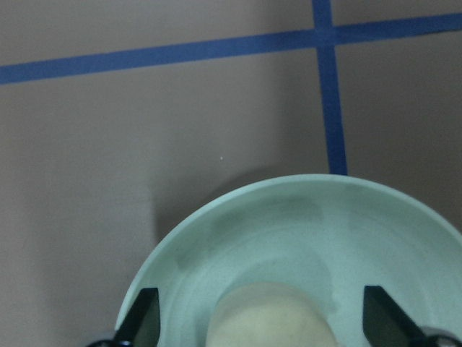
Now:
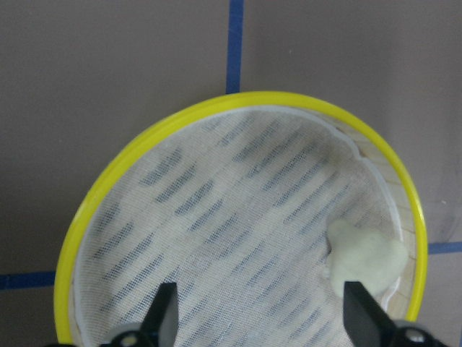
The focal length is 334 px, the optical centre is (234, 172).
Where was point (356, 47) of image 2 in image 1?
out of view
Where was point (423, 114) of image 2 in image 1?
out of view
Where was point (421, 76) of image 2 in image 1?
out of view
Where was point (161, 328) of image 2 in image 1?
on the gripper
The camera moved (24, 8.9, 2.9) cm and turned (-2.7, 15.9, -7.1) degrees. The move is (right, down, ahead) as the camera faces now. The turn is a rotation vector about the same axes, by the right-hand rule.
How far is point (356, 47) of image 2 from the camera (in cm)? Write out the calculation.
Same point in image 1: out of view, so can't triangulate
Estimated depth ≈ 25.1 cm
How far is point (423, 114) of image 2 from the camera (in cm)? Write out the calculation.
Same point in image 1: out of view, so can't triangulate
Estimated depth ≈ 27.4 cm
